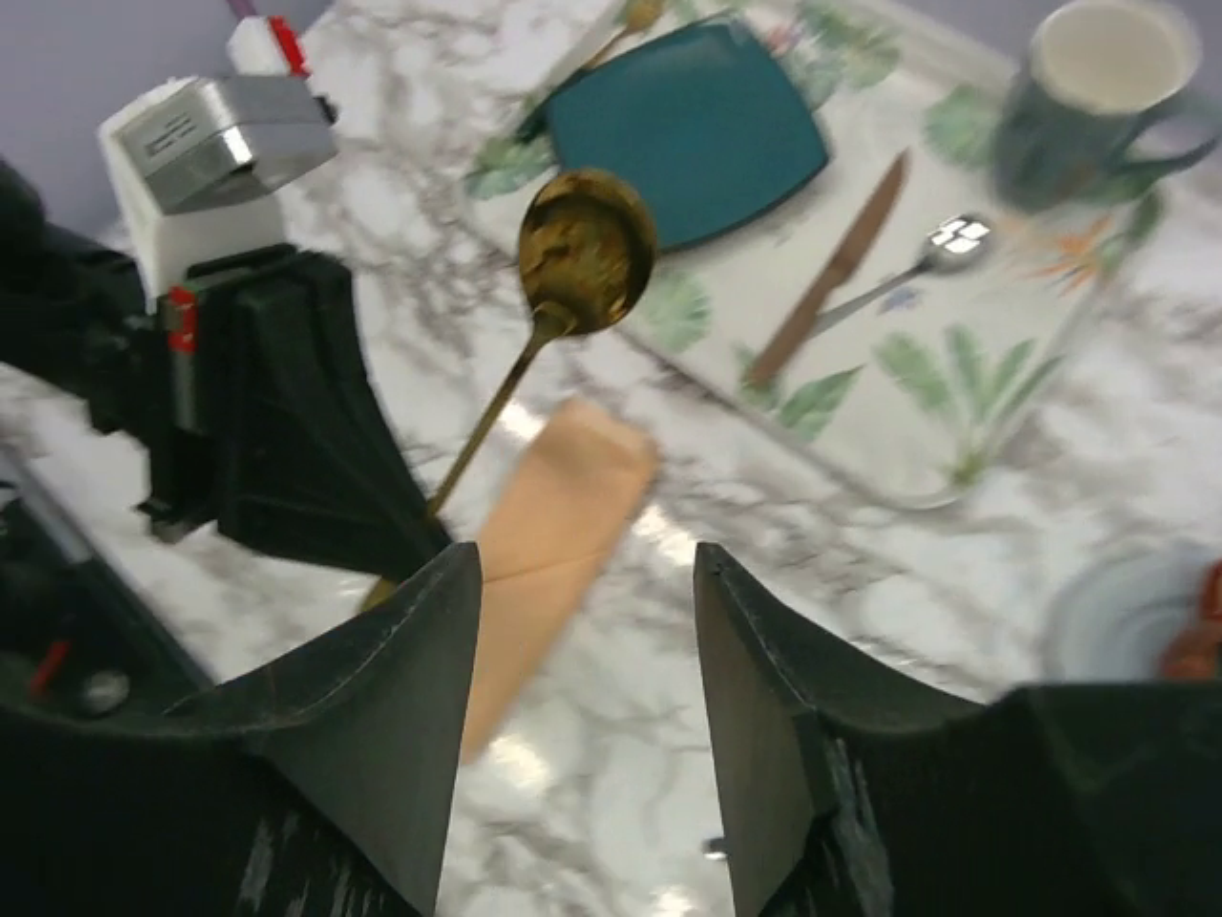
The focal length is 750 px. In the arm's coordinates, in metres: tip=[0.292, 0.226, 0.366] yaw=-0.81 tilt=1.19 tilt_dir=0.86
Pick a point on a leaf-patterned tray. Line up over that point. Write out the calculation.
Leaf-patterned tray: pixel (909, 392)
Spot straight below the gripper: (736, 656)
Gap right in the picture ≈ 0.125 m
Gap up in the picture ≈ 0.168 m
Picture right, in the arm's axes = (cos(yaw), sin(yaw)) = (cos(-0.81), sin(-0.81)) = (0.689, -0.724)
Picture up, in the arm's axes = (-sin(yaw), cos(yaw)) = (0.724, 0.689)
Move = gap right · picture right + gap up · picture up = 0.125 · (0.689, -0.724) + 0.168 · (0.724, 0.689) = (0.208, 0.025) m
New position = tip + move = (0.292, 0.226) + (0.208, 0.025) = (0.500, 0.251) m
Length of the move = √(0.208² + 0.025²) = 0.209 m
Already lined up (within 0.02 m)? 0.209 ≥ 0.02, so no
